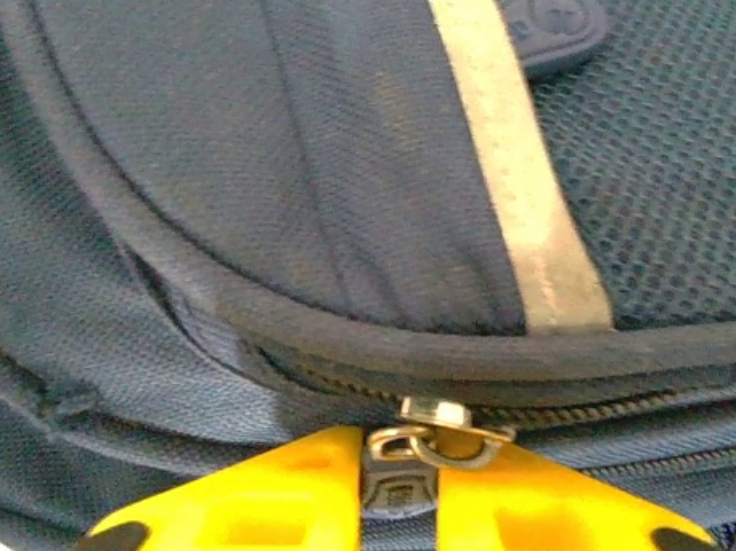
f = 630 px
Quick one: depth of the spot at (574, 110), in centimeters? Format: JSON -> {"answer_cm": 8.9}
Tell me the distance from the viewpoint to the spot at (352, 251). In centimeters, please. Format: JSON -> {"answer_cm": 8.4}
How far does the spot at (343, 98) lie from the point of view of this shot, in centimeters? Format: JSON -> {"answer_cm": 8.8}
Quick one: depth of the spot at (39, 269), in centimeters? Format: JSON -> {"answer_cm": 9.3}
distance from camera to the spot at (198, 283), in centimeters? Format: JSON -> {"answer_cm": 8.0}
